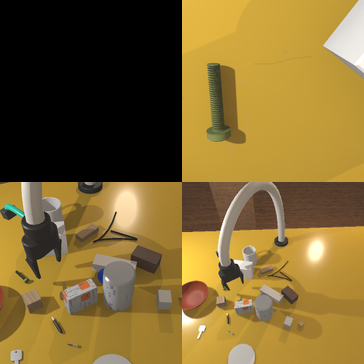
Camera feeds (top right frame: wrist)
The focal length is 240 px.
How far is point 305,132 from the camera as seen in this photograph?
0.560 feet

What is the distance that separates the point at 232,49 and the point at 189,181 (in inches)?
4.08

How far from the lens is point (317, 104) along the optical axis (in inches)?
6.48

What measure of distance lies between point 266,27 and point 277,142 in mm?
79

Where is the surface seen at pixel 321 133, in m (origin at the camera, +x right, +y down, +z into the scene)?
(0.035, 0.030, 0.170)

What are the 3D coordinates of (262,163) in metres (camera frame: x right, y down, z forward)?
(-0.008, 0.054, 0.179)

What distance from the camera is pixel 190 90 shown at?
167 mm

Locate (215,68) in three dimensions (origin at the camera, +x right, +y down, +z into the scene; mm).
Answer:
(-34, -13, 152)

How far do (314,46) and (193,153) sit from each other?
0.370 feet

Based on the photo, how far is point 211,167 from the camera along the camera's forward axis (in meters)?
0.182

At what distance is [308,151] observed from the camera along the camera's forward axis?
0.572ft

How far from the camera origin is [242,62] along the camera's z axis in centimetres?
16.0

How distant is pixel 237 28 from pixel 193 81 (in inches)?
1.79

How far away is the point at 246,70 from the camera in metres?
0.161

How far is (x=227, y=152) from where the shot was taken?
17.8cm

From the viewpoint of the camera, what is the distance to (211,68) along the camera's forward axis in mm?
152
